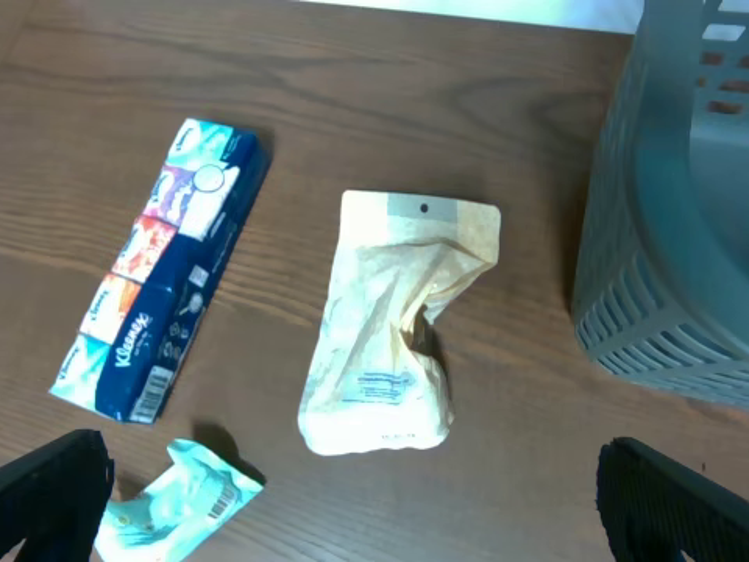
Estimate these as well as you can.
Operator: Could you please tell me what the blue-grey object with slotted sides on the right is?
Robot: A plastic basket
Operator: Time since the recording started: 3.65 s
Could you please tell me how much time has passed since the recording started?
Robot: 3.65 seconds have passed since the recording started.
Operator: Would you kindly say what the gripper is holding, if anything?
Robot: Nothing
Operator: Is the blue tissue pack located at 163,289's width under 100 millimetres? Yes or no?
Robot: yes
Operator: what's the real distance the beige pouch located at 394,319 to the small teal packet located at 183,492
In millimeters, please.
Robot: about 208 millimetres
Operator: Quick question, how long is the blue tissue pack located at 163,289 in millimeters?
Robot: about 266 millimetres
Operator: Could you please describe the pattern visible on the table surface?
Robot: The brown surface has a dark wood grain pattern.
